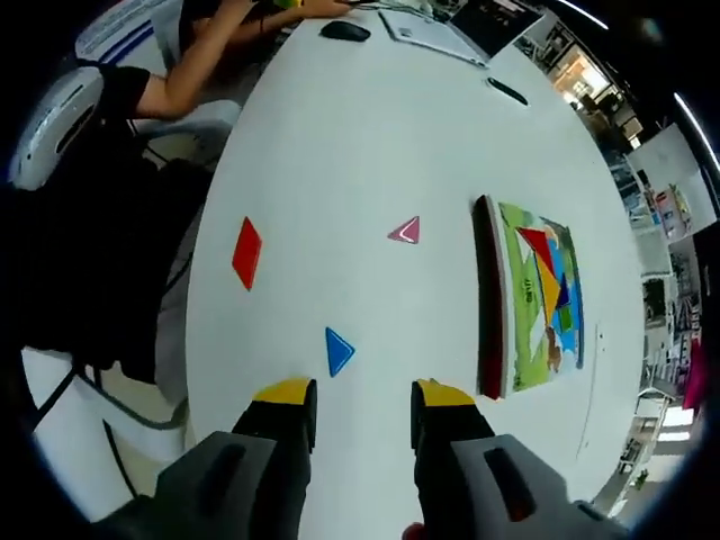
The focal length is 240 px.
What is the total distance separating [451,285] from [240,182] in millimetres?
224

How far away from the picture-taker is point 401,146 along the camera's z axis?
24.0 cm

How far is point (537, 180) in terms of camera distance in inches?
11.30

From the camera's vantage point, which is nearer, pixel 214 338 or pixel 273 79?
pixel 214 338

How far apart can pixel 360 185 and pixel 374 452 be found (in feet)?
0.81

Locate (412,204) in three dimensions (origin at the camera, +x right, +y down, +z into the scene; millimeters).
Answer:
(48, -66, 223)

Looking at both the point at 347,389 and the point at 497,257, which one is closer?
the point at 347,389

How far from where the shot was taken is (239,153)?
0.20m

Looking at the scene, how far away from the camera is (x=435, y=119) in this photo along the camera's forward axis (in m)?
0.27

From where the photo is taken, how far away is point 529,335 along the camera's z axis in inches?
7.48

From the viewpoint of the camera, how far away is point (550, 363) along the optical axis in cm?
18.9

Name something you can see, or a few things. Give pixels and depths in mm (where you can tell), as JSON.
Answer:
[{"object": "white table", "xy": [371, 146], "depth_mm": 232}, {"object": "blue triangle", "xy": [339, 350], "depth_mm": 180}, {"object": "red parallelogram", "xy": [246, 252], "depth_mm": 183}, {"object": "pink triangle", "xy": [406, 232], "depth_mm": 215}, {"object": "pen", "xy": [506, 90], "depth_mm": 343}, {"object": "mouse", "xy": [344, 30]}]

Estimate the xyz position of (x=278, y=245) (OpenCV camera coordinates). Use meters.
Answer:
(-0.071, -0.021, 0.190)

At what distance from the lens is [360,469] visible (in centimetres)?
15.7

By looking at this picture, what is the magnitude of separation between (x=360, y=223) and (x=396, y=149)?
0.345 feet

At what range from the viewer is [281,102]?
228 millimetres

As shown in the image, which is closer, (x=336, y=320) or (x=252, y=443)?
(x=252, y=443)

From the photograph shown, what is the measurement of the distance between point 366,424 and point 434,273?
14.7cm
